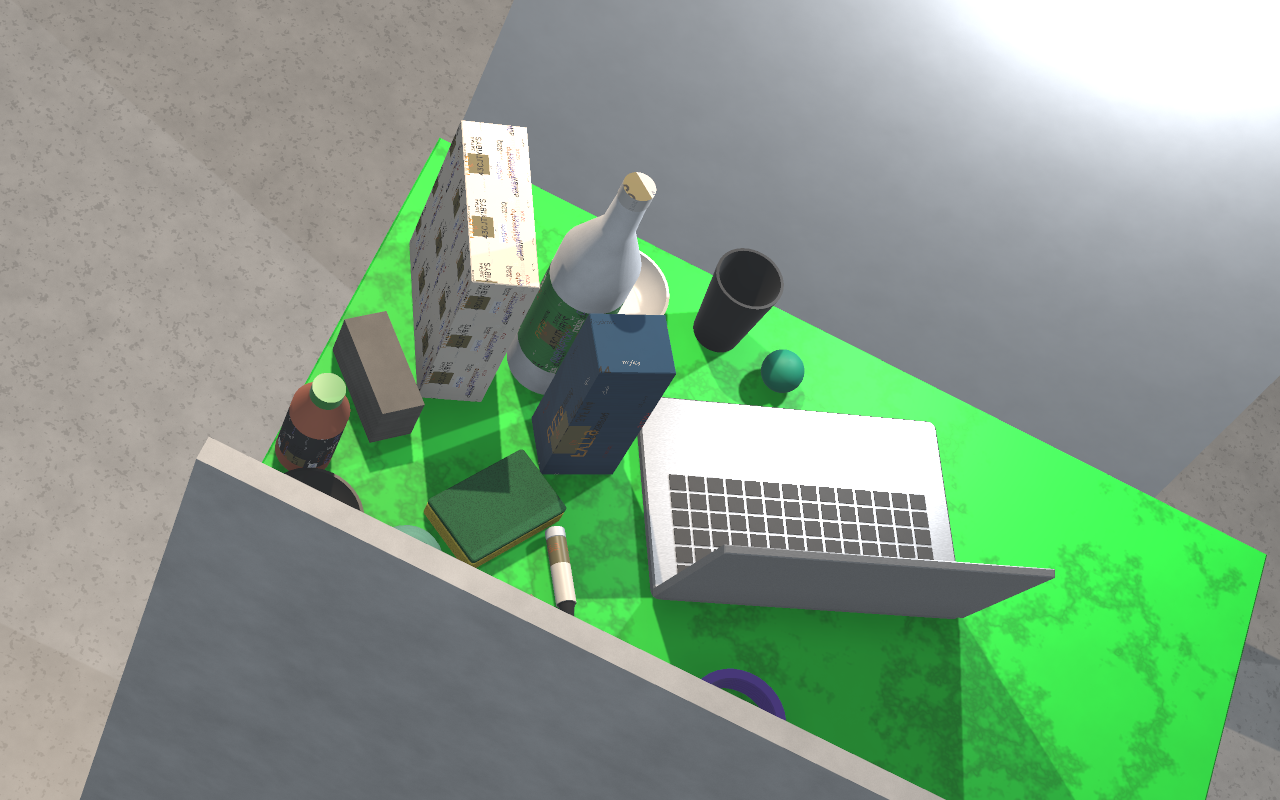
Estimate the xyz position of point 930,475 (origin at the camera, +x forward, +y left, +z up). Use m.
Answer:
(2.515, -0.285, -0.074)

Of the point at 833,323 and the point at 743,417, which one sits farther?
the point at 833,323

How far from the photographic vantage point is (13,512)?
10.209ft

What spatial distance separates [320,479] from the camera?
230.5cm

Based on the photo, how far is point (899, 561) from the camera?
222.9 cm

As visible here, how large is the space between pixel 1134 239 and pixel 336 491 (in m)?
0.991

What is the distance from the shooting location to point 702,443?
2.451 meters

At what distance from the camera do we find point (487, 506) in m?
2.330

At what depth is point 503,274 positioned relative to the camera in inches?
88.10

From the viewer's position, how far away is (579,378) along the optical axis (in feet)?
7.501

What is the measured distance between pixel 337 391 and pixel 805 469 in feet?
1.612

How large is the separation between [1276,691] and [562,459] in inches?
61.51

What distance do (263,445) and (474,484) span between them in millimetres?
981

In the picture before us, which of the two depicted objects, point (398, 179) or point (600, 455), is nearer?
point (600, 455)

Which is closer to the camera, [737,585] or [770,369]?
[737,585]

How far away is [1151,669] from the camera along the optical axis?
8.189 ft

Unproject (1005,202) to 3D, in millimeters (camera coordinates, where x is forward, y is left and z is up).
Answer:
(2833, -404, 218)

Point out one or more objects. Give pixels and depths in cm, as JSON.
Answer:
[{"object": "box", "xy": [473, 261], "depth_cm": 223.5}, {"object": "laptop", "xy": [807, 506], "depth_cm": 245.1}]
